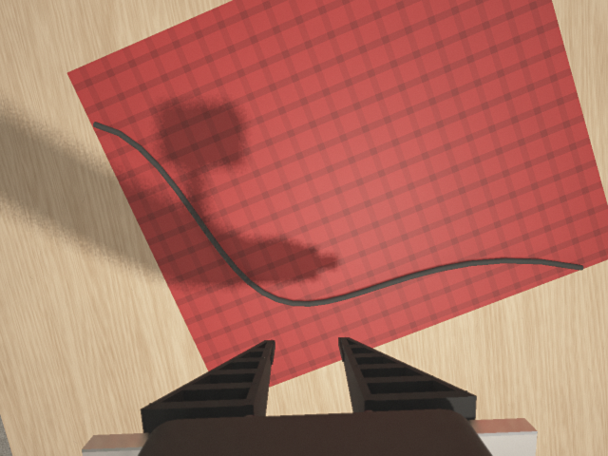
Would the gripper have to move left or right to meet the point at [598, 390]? right
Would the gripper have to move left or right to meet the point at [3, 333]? left
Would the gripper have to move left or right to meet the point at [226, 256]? left
